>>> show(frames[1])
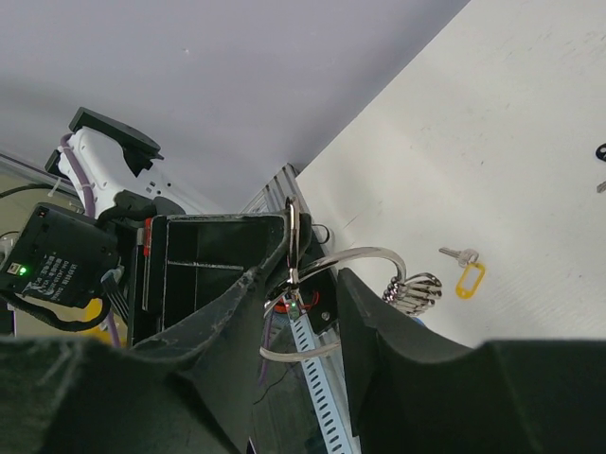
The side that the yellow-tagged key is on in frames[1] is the right.
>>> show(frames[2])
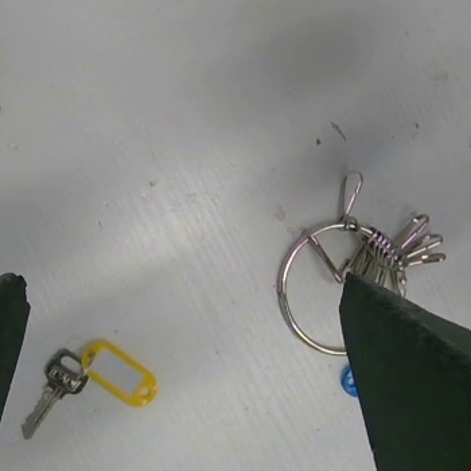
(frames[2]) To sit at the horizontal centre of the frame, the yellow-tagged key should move right.
